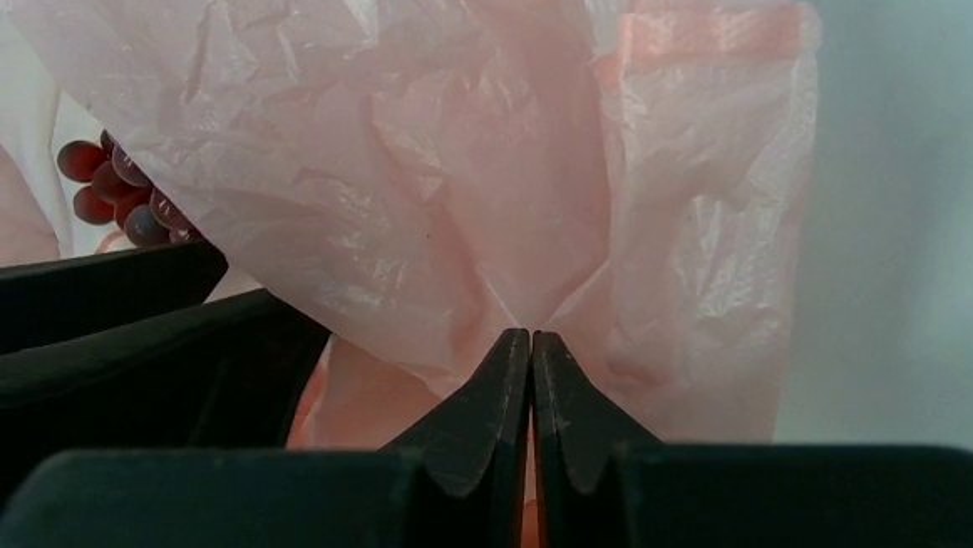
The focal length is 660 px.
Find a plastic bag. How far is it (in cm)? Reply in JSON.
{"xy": [463, 96], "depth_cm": 14.8}
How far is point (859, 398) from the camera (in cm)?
17.0
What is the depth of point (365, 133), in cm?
14.4
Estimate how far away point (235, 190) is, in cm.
13.7
